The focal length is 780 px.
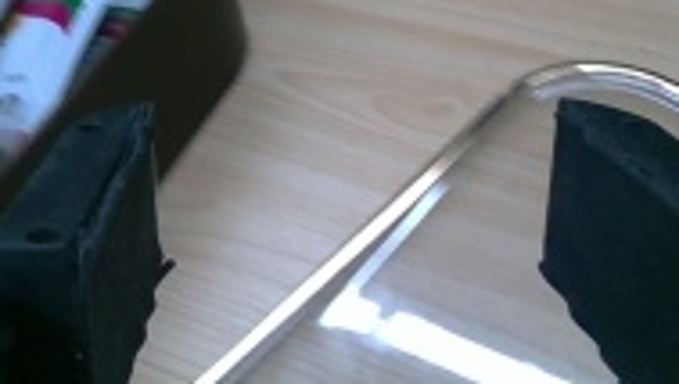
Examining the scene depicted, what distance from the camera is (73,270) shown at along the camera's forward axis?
69mm

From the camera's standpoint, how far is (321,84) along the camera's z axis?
0.288 m

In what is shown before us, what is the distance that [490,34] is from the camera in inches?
11.66

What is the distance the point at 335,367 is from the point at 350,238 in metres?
0.042

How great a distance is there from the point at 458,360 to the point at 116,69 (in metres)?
0.127

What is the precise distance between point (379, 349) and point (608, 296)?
14.1cm

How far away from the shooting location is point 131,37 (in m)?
0.223

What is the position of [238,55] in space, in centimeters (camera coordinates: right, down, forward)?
(-3.8, -5.1, 28.8)

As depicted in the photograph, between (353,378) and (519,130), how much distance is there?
0.102 metres

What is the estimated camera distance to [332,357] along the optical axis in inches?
8.92

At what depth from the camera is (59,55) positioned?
0.782 feet

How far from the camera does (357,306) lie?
0.770ft

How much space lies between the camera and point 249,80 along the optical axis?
292mm

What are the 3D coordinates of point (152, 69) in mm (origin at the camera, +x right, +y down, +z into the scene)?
(-59, -38, 239)

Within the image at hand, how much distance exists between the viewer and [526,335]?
0.226 m

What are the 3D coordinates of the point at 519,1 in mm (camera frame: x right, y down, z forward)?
(70, -75, 304)

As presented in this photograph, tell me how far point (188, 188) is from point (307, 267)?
52 mm
